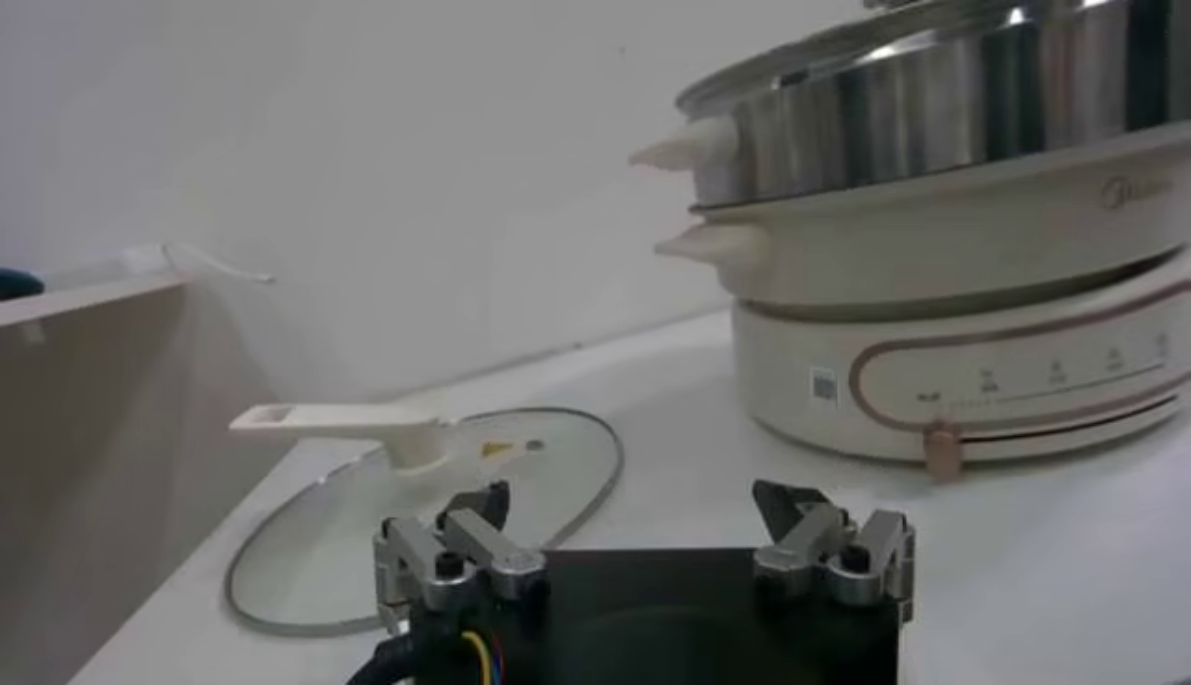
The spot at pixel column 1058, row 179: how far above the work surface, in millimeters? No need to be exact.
about 144 mm
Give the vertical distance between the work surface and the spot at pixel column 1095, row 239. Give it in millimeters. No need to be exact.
about 114 mm
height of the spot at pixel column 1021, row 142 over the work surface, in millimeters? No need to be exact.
about 163 mm
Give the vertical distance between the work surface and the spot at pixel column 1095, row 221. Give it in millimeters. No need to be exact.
about 122 mm
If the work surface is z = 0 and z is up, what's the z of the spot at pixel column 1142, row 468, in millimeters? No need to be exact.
about 0 mm
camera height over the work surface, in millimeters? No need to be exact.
about 195 mm
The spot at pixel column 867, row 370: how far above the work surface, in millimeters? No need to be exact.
about 65 mm
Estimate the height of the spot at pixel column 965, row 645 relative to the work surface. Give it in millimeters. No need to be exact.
about 0 mm
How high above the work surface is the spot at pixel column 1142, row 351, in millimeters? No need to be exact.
about 57 mm
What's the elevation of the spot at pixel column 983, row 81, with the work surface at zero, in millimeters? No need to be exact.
about 191 mm
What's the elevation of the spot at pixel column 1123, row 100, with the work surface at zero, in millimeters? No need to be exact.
about 169 mm
